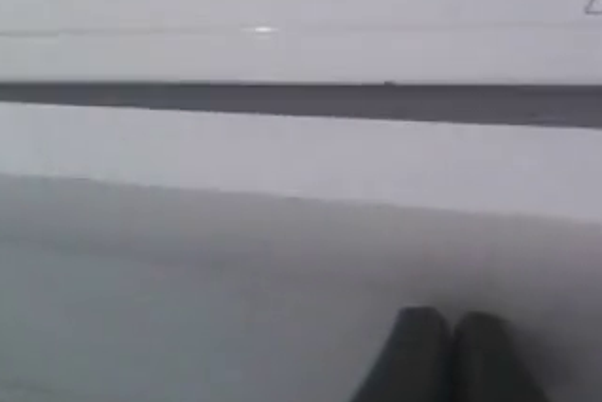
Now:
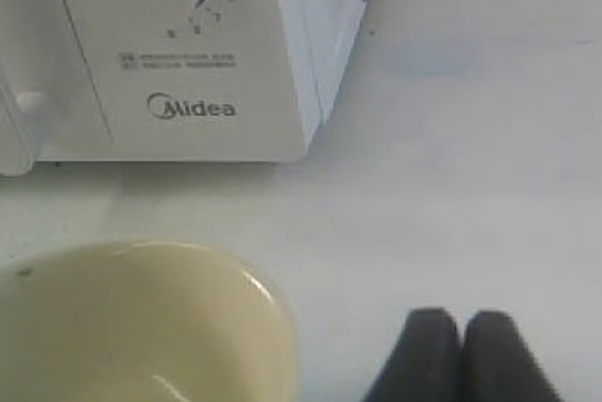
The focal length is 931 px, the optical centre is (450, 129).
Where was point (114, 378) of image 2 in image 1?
out of view
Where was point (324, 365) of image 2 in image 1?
out of view
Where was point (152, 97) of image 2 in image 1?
out of view
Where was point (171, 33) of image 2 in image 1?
out of view
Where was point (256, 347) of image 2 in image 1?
out of view
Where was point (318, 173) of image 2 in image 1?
out of view
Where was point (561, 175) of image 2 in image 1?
out of view
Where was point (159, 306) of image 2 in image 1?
out of view
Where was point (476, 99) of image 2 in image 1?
out of view
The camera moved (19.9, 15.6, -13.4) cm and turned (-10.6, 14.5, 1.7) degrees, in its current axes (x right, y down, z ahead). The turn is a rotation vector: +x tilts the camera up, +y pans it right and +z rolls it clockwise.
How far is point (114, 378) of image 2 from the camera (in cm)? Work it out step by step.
In image 1: out of view, so can't triangulate
Depth by eye ~ 30.1 cm
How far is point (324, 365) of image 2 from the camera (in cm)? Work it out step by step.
In image 1: out of view, so can't triangulate
Depth by eye ~ 31.6 cm
